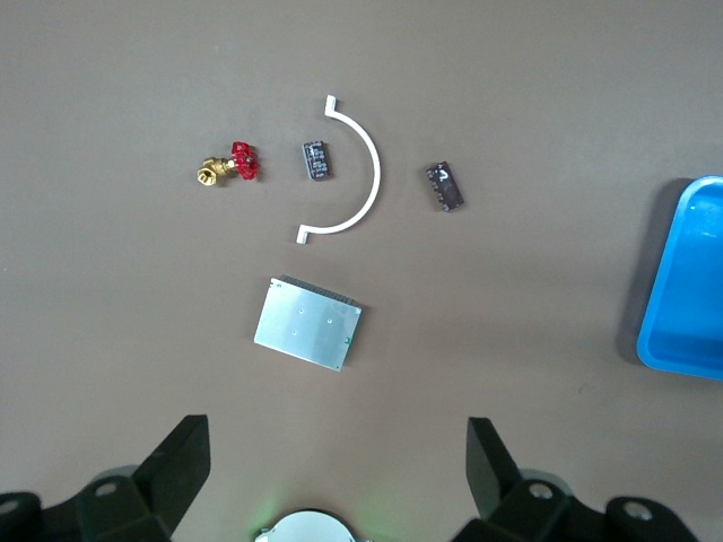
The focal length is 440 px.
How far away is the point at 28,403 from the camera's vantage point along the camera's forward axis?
699 millimetres

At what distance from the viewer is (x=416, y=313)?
0.633m

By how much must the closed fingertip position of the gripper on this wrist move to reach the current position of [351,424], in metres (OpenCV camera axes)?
(-0.010, 0.166, 0.508)

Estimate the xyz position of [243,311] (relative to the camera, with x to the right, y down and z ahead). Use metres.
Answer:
(-0.180, 0.052, 0.648)

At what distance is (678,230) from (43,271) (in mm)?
893

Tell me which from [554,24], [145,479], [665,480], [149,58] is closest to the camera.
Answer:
[145,479]

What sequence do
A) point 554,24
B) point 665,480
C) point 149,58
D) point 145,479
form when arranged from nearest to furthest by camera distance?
1. point 145,479
2. point 554,24
3. point 149,58
4. point 665,480

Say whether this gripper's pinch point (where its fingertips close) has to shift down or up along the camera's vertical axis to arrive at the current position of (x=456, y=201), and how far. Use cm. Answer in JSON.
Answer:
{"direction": "up", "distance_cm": 16.0}

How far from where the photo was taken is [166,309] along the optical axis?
2.150 feet

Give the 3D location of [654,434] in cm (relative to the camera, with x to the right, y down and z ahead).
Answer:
(43.1, 23.6, 64.6)

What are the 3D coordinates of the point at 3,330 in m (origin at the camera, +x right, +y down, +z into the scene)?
(-0.562, 0.085, 0.676)

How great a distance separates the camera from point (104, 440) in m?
0.704

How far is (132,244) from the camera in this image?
63.9cm

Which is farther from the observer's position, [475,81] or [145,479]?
[475,81]

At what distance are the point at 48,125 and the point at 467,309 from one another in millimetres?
648

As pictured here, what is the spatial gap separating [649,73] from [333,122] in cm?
41.0

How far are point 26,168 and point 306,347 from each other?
0.480 m

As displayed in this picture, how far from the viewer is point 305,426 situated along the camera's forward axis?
677 mm

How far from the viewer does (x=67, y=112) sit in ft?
1.994

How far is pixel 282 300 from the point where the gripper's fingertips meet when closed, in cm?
45.4

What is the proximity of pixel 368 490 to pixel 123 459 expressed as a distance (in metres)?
0.403

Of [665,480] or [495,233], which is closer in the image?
[495,233]

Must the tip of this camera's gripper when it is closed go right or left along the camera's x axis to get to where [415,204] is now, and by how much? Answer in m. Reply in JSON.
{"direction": "right", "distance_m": 0.079}

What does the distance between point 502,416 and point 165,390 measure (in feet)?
1.703

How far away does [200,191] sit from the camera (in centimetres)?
61.8

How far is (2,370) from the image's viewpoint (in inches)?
27.16
